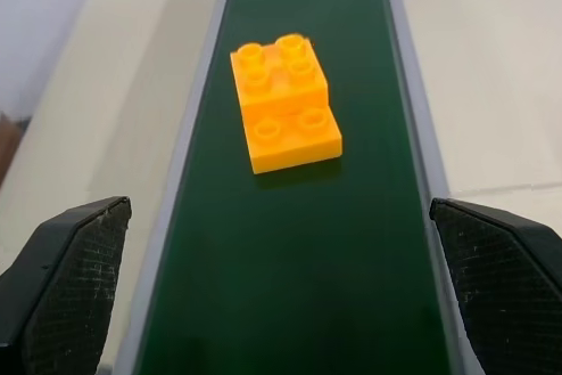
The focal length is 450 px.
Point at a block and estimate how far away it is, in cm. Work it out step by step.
Pixel: (306, 136)
Endpoints: (248, 147), (338, 129)
Size in the image = √((338 - 248)² + (147 - 129)²) = 92 px
Actual size ≈ 3.0 cm
Distance = focal length · actual size / size in the image = 450 · 3.0 / 92 = 14.7 cm
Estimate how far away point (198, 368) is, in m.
0.112
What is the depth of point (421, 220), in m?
0.127
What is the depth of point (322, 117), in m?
0.150
